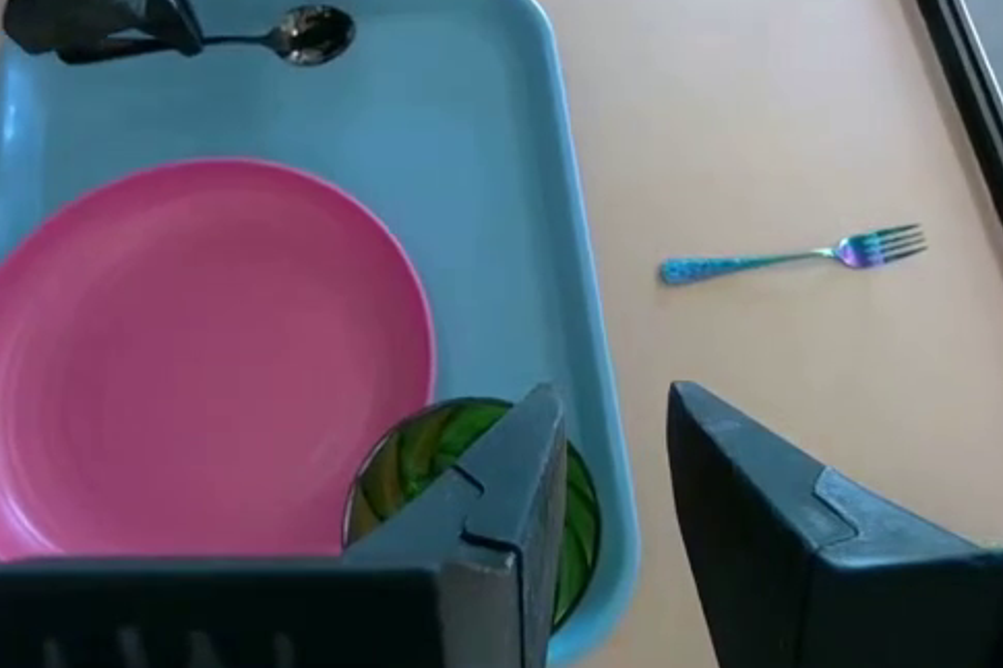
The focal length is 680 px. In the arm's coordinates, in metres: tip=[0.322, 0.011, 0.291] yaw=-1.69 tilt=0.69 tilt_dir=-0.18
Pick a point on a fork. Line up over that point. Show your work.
Fork: pixel (882, 247)
Going straight down, the gripper lands at: (560, 506)
Error right in the picture: about 0.224 m
Error up in the picture: about 0.174 m
Picture right, in the arm's axes = (cos(yaw), sin(yaw)) = (cos(-1.69), sin(-1.69)) = (-0.119, -0.993)
Picture up, in the arm's axes = (-sin(yaw), cos(yaw)) = (0.993, -0.119)
Move = error right * picture right + error up * picture up = 0.224 * (-0.119, -0.993) + 0.174 * (0.993, -0.119) = (0.146, -0.243) m
New position = tip + move = (0.322, 0.011) + (0.146, -0.243) = (0.468, -0.232) m
Distance to move = sqrt(0.146^2 + (-0.243)^2) = 0.283 m
Lined up already (within 0.02 m)? 0.283 >= 0.02, so no
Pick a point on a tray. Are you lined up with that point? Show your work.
Tray: pixel (420, 120)
Going straight down, the gripper lands at: (560, 506)
Error right in the picture: about -0.095 m
Error up in the picture: about 0.249 m
Picture right, in the arm's axes = (cos(yaw), sin(yaw)) = (cos(-1.69), sin(-1.69)) = (-0.119, -0.993)
Picture up, in the arm's axes = (-sin(yaw), cos(yaw)) = (0.993, -0.119)
Move = error right * picture right + error up * picture up = -0.095 * (-0.119, -0.993) + 0.249 * (0.993, -0.119) = (0.259, 0.065) m
New position = tip + move = (0.322, 0.011) + (0.259, 0.065) = (0.581, 0.076) m
Distance to move = sqrt(0.259^2 + 0.065^2) = 0.267 m
Lined up (within 0.02 m)? 0.267 >= 0.02, so no
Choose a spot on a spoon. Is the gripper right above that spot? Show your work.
Spoon: pixel (311, 38)
Going straight down, the gripper lands at: (560, 506)
Error right in the picture: about -0.171 m
Error up in the picture: about 0.304 m
Picture right, in the arm's axes = (cos(yaw), sin(yaw)) = (cos(-1.69), sin(-1.69)) = (-0.119, -0.993)
Picture up, in the arm's axes = (-sin(yaw), cos(yaw)) = (0.993, -0.119)
Move = error right * picture right + error up * picture up = -0.171 * (-0.119, -0.993) + 0.304 * (0.993, -0.119) = (0.322, 0.134) m
New position = tip + move = (0.322, 0.011) + (0.322, 0.134) = (0.644, 0.145) m
Distance to move = sqrt(0.322^2 + 0.134^2) = 0.349 m
Lined up (within 0.02 m)? 0.349 >= 0.02, so no
